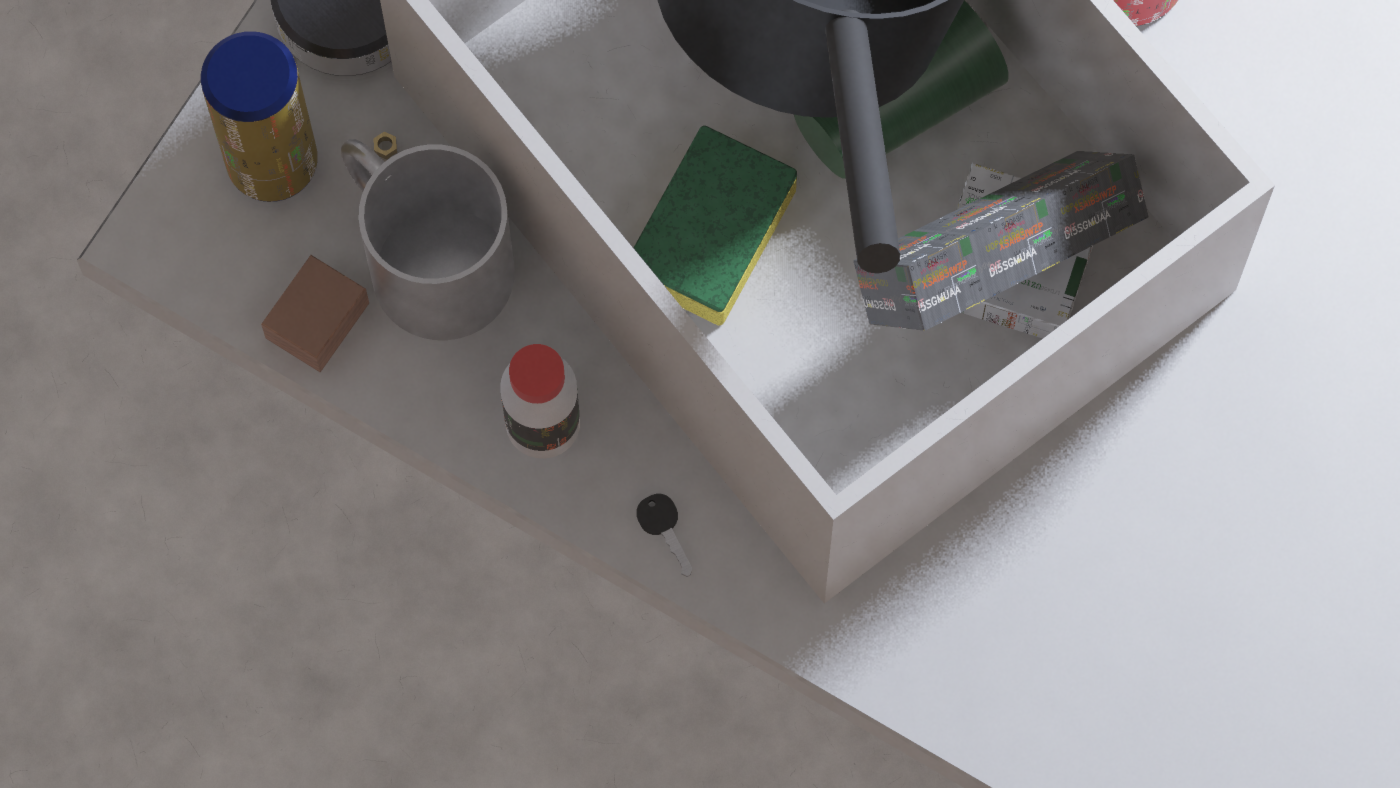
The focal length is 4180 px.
Q1. Distance of the sponge at column 715, row 222 from camera < 510 centimetres? Reply YES or NO.
A1. YES.

Q2. Judging from the image, how far is the key at column 663, row 525 from the surface at column 1003, row 182, in centimetres?
A2. 27 centimetres.

Q3. Range to the key at column 663, row 525, in centimetres?
A3. 234 centimetres.

Q4. The bottle at column 540, row 402 is less than 140 centimetres from camera, true? Reply YES or NO.
A4. NO.

Q5. Let me know whether the mug at column 433, row 237 is farther from the camera than 100 centimetres. Reply YES or NO.
A5. YES.

